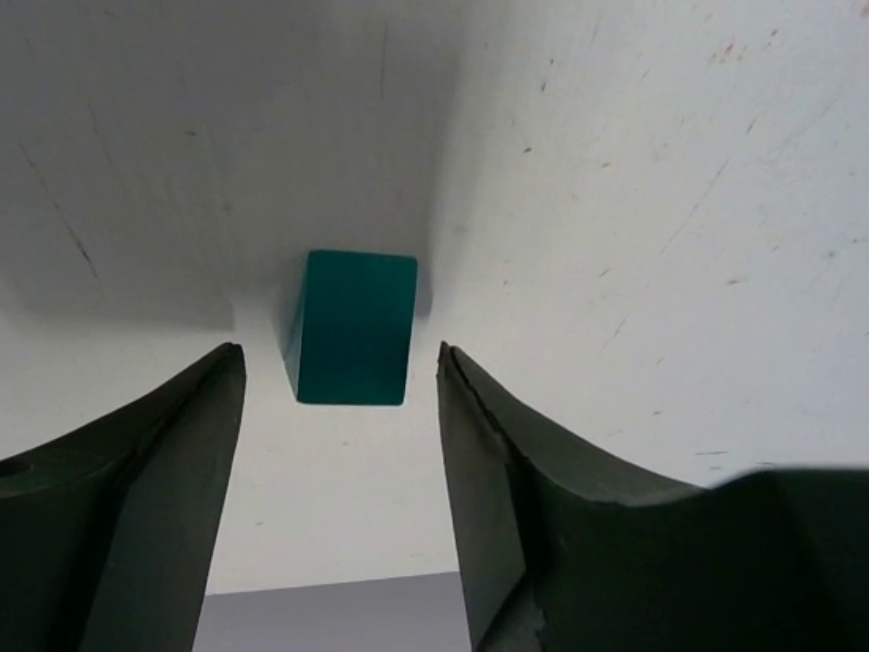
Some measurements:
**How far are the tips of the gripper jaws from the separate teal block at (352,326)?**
I'd put it at 1.2 centimeters.

